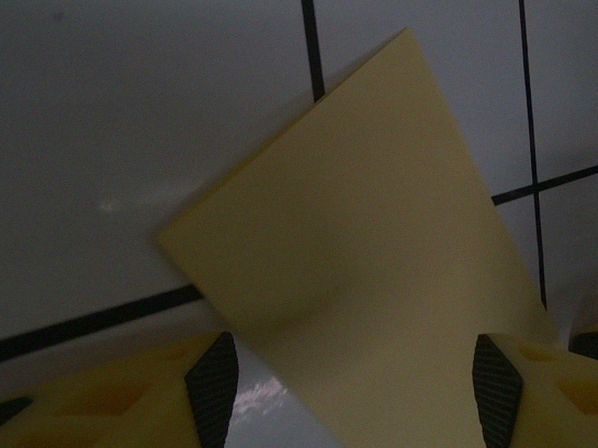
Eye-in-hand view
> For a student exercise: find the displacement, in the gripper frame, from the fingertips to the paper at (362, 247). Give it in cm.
Right: 0.2 centimetres, up: 0.5 centimetres and forward: 3.4 centimetres
